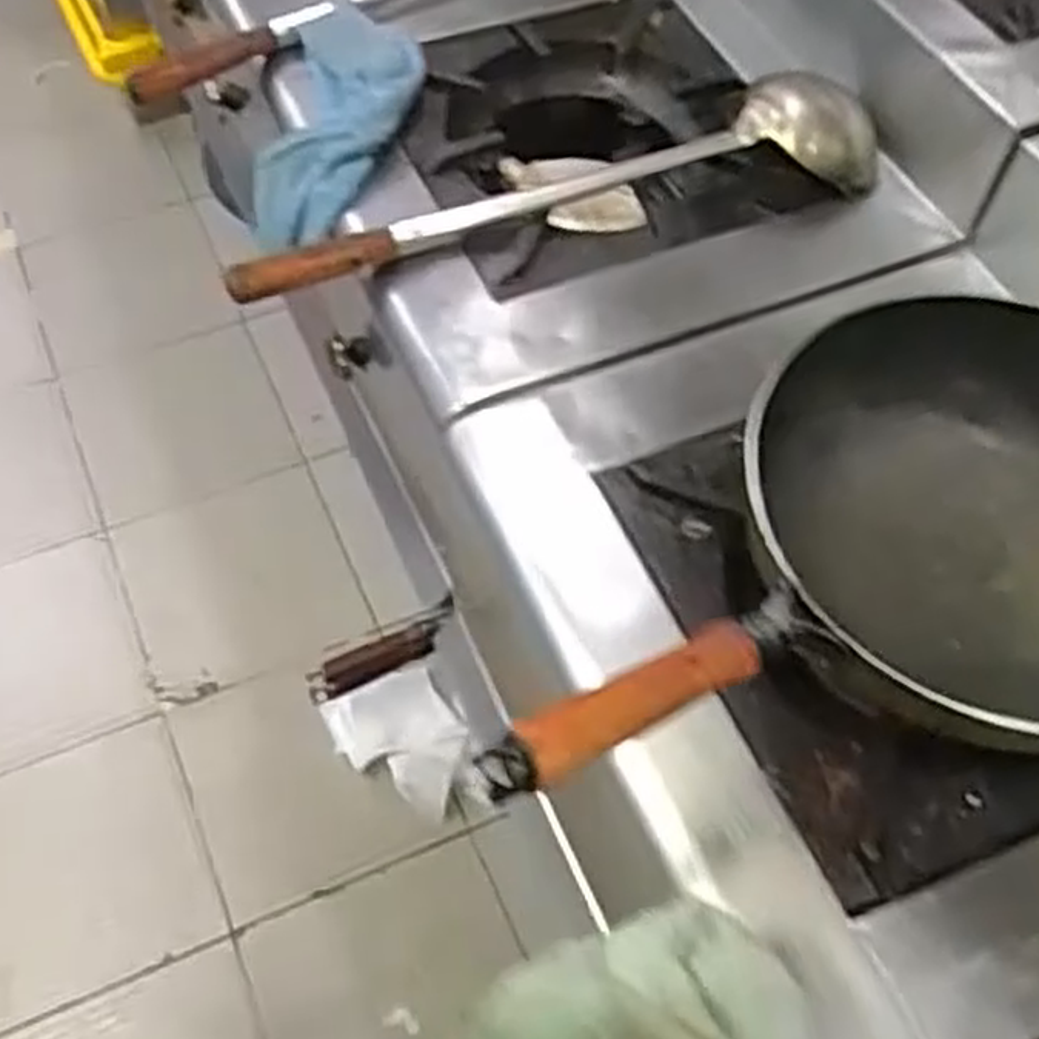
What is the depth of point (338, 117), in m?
0.903
